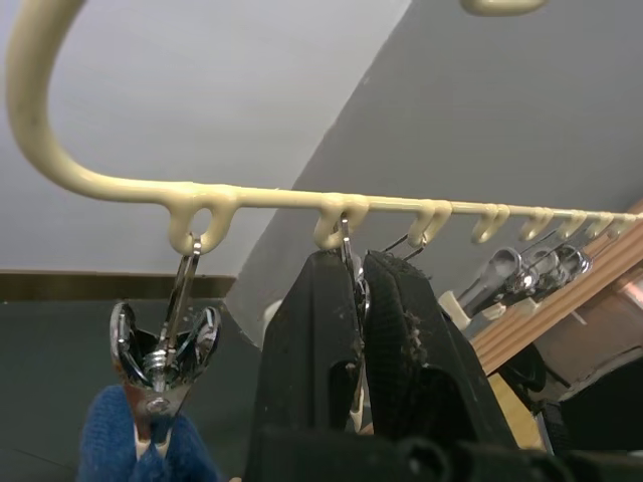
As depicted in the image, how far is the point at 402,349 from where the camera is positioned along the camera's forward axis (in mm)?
68

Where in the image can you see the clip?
(161, 346)

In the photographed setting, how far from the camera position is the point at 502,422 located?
0.202 ft

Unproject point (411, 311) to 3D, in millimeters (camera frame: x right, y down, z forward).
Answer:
(16, 13, 72)

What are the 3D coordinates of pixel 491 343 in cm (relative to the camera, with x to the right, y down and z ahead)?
(22.6, 13.4, 52.4)

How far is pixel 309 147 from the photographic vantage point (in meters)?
1.031

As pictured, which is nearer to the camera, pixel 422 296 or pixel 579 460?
pixel 579 460

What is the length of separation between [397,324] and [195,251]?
0.178 feet

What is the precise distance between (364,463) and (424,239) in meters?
0.104

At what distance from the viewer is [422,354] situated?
0.212ft

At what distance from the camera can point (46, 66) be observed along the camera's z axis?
0.222 ft

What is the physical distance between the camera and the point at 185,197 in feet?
0.280

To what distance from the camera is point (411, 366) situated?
0.065 metres

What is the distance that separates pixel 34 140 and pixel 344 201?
2.63 inches

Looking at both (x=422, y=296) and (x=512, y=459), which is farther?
(x=422, y=296)

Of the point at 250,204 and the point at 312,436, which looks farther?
the point at 250,204

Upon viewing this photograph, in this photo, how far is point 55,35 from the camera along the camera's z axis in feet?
0.216
